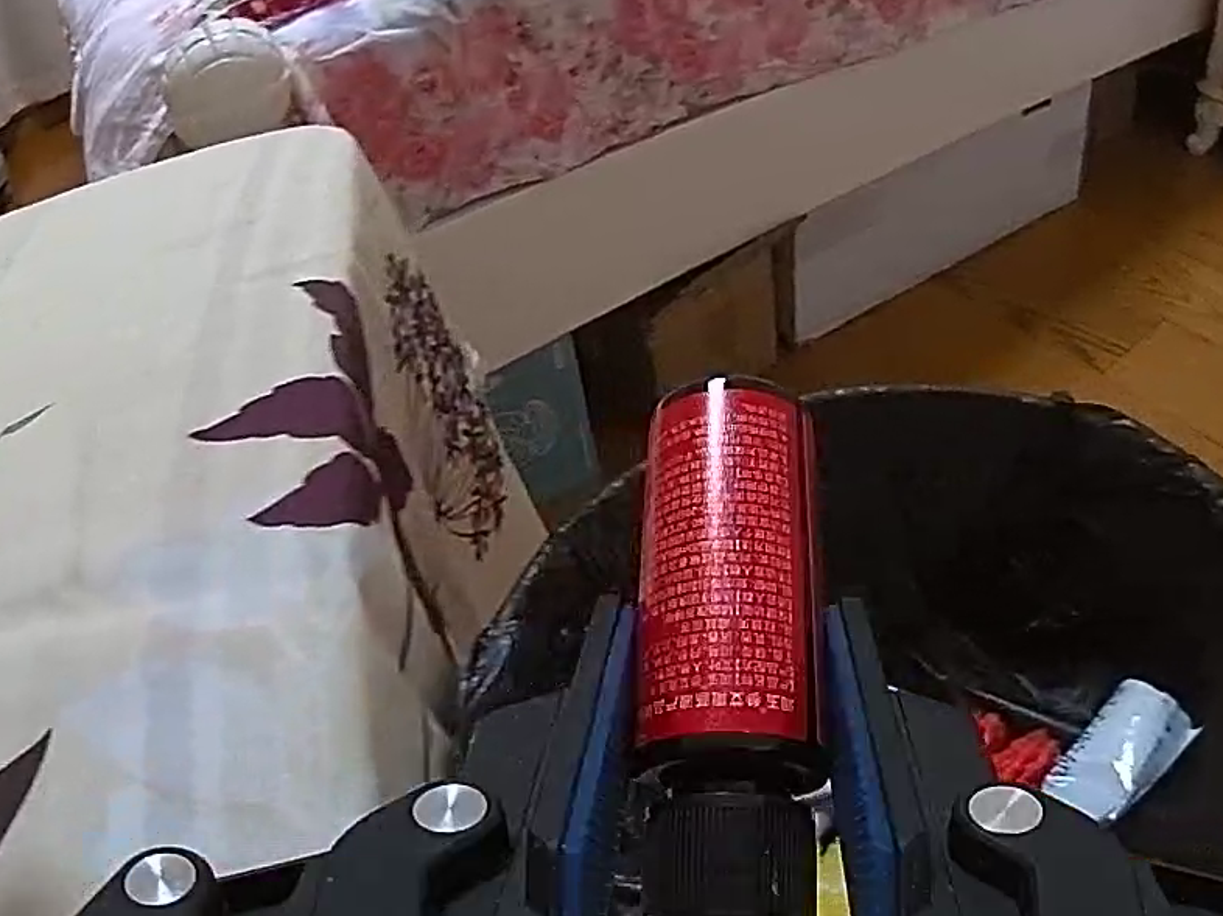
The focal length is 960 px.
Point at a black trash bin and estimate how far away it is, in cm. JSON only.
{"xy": [1027, 551], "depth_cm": 36.8}
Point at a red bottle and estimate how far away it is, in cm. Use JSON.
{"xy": [725, 627], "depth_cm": 10.8}
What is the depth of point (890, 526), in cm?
37.2
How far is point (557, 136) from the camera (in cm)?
80.4
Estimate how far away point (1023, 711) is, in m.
0.359
